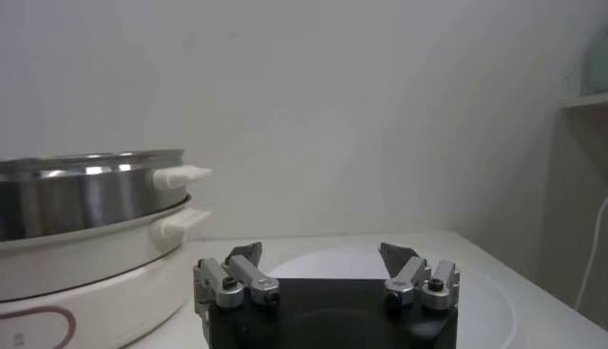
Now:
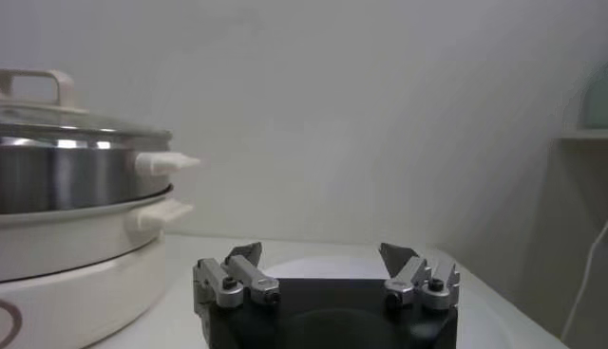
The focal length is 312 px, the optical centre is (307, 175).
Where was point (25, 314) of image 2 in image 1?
[77, 318]
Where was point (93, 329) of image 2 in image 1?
[134, 328]
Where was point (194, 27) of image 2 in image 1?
[193, 43]
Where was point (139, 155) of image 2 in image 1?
[155, 172]
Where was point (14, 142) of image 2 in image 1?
[49, 174]
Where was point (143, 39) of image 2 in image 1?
[148, 61]
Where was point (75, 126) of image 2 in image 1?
[98, 154]
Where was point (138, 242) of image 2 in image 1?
[164, 249]
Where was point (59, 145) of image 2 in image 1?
[87, 172]
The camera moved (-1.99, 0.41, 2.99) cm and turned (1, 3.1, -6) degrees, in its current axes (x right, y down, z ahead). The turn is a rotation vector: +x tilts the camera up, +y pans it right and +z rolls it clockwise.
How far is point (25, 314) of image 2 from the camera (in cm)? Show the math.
In image 1: (77, 318)
Lens distortion: small
Corrected for the turn = (77, 318) rotated by (-1, -3.1, 6) degrees = (33, 304)
Parallax in y = 304 − 314 = -10 px
Pixels from centre = 304 − 175 = 129 px
Depth = (focal length × move down − pixels from centre × move ahead) / parallax = (312 × 0.41 − 129 × 2.99) / (-10) = (127.92 − 385.71) / (-10) = -257.79 / (-10) = 25.8 cm
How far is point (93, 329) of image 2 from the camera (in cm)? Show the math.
In image 1: (134, 328)
Lens distortion: small
Corrected for the turn = (134, 328) rotated by (-1, -3.1, 6) degrees = (93, 319)
Parallax in y = 319 − 329 = -10 px
Pixels from centre = 319 − 175 = 144 px
Depth = (focal length × move down − pixels from centre × move ahead) / parallax = (312 × 0.41 − 144 × 2.99) / (-10) = (127.92 − 430.56) / (-10) = -302.64 / (-10) = 30.3 cm
